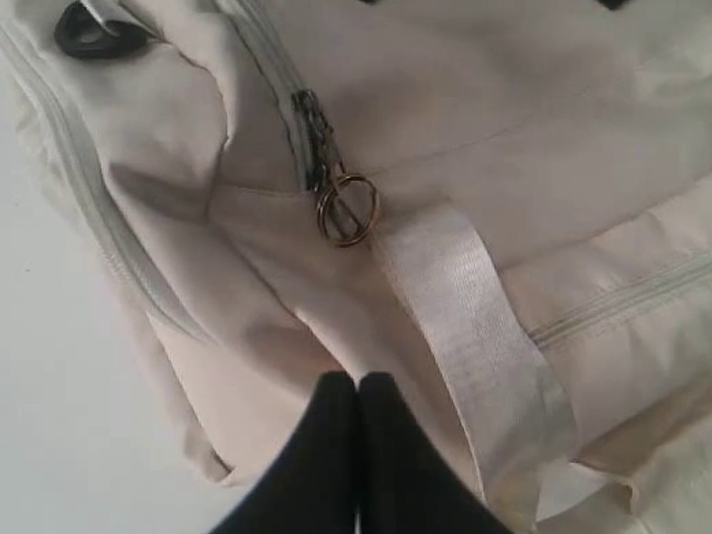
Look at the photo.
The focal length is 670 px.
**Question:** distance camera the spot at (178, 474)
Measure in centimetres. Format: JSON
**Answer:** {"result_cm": 32.1}

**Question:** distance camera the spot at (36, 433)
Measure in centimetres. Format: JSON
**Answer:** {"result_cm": 33.8}

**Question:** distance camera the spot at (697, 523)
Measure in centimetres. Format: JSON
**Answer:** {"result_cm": 30.9}

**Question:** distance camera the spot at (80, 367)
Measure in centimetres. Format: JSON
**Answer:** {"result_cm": 35.7}

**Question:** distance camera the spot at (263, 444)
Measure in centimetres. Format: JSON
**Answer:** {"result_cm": 31.3}

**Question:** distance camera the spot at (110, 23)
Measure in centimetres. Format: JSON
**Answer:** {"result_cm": 25.5}

